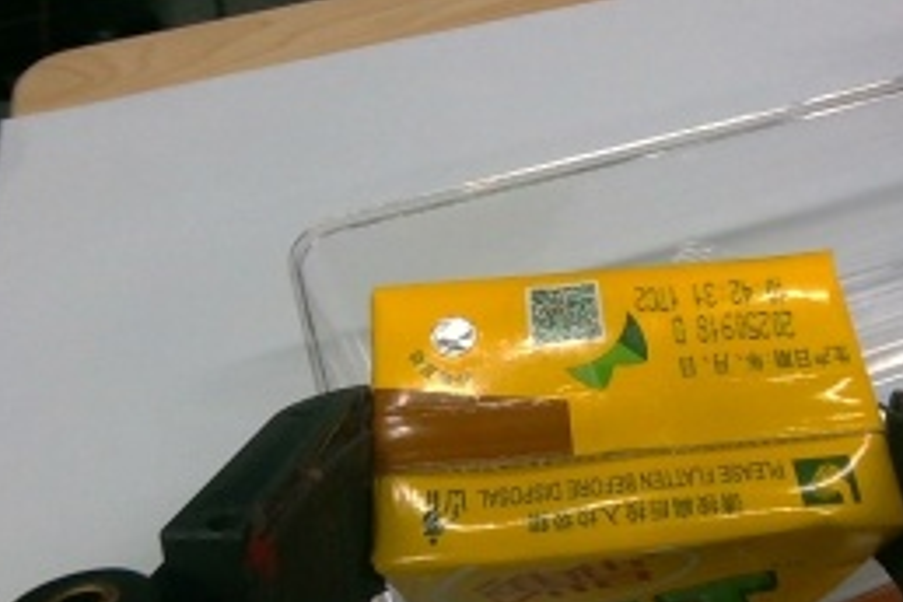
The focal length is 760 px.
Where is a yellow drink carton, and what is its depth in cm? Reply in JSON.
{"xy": [635, 481], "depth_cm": 8.6}
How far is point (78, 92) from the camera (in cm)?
34.4
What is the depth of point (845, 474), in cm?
8.5
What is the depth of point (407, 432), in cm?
8.9
